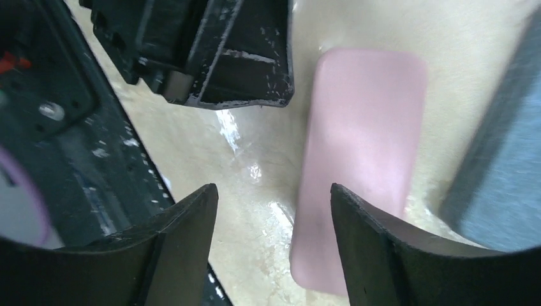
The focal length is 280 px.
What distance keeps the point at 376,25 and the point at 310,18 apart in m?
0.05

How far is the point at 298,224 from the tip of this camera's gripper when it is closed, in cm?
4.7

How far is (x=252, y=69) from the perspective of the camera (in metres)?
0.13

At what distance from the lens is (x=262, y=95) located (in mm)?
147

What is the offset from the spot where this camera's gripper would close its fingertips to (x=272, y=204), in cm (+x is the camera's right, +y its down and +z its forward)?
(0.0, 1.2, 7.1)

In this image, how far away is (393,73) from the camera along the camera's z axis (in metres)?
0.17

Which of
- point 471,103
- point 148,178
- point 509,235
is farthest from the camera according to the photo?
point 148,178

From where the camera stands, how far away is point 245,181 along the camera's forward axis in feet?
0.72

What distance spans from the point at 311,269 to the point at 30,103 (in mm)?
266

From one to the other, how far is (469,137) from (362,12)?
11.6cm

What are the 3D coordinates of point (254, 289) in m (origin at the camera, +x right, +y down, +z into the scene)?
(-0.017, 0.110, 0.228)

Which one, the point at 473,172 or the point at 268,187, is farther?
the point at 268,187

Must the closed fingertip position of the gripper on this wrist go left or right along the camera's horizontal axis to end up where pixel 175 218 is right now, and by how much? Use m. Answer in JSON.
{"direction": "left", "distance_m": 0.033}

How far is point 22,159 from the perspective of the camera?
0.24m

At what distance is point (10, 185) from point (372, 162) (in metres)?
0.31

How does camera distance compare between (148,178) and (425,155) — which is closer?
(425,155)

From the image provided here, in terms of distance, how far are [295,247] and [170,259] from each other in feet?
0.38

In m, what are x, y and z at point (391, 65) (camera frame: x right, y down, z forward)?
(0.072, -0.056, 0.171)

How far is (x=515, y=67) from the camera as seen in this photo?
0.17m

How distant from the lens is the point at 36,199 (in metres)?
0.24

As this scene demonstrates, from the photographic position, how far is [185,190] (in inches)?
9.02

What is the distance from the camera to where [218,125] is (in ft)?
0.72

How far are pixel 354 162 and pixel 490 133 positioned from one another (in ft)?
0.29

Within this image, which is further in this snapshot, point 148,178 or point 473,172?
point 148,178

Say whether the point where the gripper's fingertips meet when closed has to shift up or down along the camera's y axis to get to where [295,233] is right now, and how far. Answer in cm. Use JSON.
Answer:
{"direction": "down", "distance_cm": 2.6}

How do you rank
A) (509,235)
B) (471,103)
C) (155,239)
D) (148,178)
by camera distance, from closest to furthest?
(155,239)
(509,235)
(471,103)
(148,178)

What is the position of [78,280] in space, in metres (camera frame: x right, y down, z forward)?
(-0.036, 0.022, 0.049)
